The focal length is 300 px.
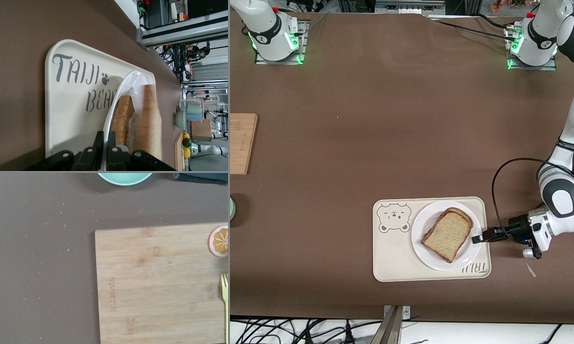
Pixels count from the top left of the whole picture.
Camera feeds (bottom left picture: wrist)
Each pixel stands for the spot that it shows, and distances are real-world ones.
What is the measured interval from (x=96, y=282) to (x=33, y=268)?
12.1 centimetres

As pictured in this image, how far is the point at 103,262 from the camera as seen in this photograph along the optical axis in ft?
1.806

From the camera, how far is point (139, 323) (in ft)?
1.920

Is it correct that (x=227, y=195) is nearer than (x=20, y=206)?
No

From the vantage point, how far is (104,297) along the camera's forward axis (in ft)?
1.857

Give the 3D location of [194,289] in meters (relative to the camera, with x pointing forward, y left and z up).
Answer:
(0.584, -0.149, -0.058)

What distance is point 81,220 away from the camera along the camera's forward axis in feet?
1.780

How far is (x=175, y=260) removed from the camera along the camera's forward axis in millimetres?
566

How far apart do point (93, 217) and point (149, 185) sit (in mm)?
114

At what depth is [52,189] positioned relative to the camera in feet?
1.721

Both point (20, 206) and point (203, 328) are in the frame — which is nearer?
point (20, 206)

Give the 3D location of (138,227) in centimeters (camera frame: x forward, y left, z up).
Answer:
(54.7, -4.2, 5.4)

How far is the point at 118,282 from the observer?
0.562 m

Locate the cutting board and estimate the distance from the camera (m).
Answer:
[186, 283], 0.579 m

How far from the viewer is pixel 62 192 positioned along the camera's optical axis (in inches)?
20.81

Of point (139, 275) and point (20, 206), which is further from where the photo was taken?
point (139, 275)

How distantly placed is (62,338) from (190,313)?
25.1 cm
